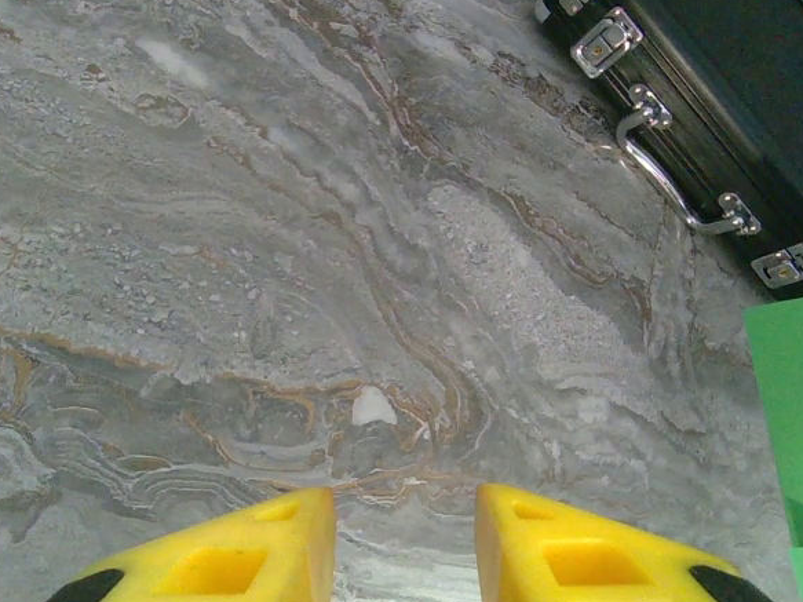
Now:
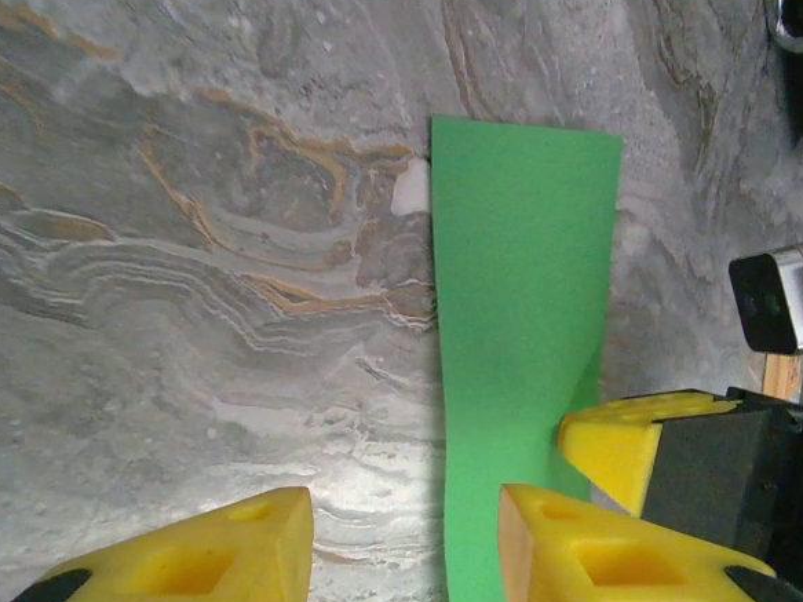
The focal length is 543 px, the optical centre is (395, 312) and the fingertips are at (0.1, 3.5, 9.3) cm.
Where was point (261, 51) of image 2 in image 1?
[252, 346]
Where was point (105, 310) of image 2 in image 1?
[164, 510]
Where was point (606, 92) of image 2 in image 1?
[526, 307]
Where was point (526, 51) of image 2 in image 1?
[445, 299]
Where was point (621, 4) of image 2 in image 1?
[523, 248]
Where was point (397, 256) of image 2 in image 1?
[362, 454]
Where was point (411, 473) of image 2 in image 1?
out of view
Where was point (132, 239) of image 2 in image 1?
[180, 465]
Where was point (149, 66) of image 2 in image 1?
[189, 368]
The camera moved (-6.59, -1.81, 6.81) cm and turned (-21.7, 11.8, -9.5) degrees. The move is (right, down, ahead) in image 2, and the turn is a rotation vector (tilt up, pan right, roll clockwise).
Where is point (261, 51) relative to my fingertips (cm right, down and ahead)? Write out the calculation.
Match in image 1: (252, 346)
Lens distortion: small
Corrected for the turn = (252, 346) rotated by (21.7, -11.8, 9.5) degrees = (124, 89)
Shift in x = 124 - 261 = -137 px
Pixels from centre = 124 - 395 = -271 px
Depth = (focal length * move right - pixels from centre * move ahead) / shift = (543 * (-6.59) - (-271) * 6.81) / (-137) = (-3578.37 - (-1845.51)) / (-137) = -1732.86 / (-137) = 12.6 cm
Right of the camera = (x - centre x) * depth / focal length = (261 - 395) * 12.6 / 543 = -3.1 cm
Down from the camera = (y - centre y) * depth / focal length = (51 - 312) * 12.6 / 543 = -6.1 cm
From the fingertips = (right, down, depth) - fingertips = (-3.1, -6.1, 12.6) - (0.1, 3.5, 9.3) = (-3.2, -9.6, 3.3) cm
Between the fingers? no
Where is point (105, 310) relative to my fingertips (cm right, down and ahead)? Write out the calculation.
Match in image 1: (164, 510)
Lens distortion: small
Corrected for the turn = (164, 510) rotated by (21.7, -11.8, 9.5) degrees = (18, 254)
Shift in x = 18 - 105 = -87 px
Pixels from centre = 18 - 395 = -377 px
Depth = (focal length * move right - pixels from centre * move ahead) / shift = (543 * (-6.59) - (-377) * 6.81) / (-87) = (-3578.37 - (-2567.37)) / (-87) = -1011 / (-87) = 11.6 cm
Right of the camera = (x - centre x) * depth / focal length = (105 - 395) * 11.6 / 543 = -6.2 cm
Down from the camera = (y - centre y) * depth / focal length = (310 - 312) * 11.6 / 543 = 0.0 cm
From the fingertips = (right, down, depth) - fingertips = (-6.2, 0.0, 11.6) - (0.1, 3.5, 9.3) = (-6.3, -3.5, 2.3) cm
Between the fingers? no
